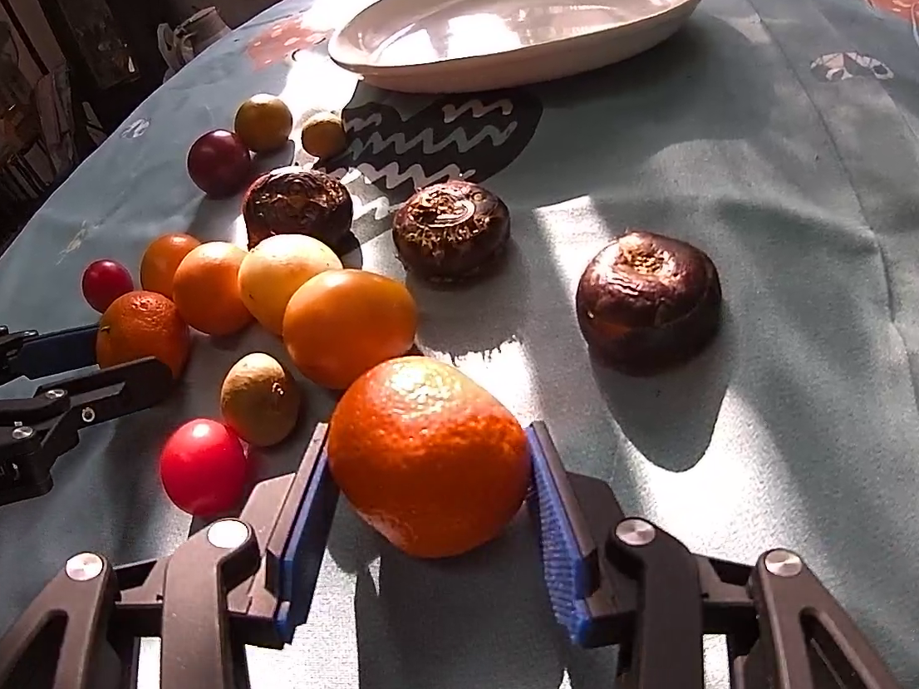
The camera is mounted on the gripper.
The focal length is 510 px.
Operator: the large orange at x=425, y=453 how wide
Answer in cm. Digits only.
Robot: 4.3
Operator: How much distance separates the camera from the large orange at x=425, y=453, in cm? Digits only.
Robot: 9.3
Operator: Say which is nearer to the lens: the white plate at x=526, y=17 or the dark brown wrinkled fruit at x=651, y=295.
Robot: dark brown wrinkled fruit
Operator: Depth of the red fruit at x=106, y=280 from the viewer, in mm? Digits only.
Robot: 231
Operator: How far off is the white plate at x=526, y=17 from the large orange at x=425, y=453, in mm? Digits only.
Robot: 332
